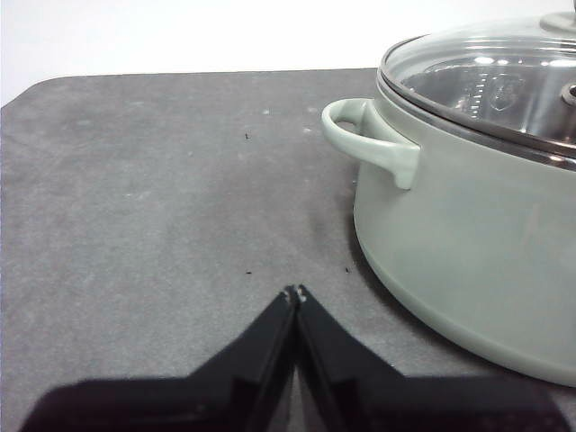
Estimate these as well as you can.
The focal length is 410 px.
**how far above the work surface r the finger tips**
110 millimeters.

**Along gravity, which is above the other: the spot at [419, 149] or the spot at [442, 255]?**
The spot at [419, 149].

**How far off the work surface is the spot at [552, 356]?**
38 millimeters.

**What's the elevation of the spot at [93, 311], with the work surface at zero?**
0 millimeters.

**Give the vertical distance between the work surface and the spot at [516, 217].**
107 millimeters.

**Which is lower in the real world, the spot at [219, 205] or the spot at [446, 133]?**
The spot at [219, 205].

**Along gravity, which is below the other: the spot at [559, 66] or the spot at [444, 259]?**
The spot at [444, 259].

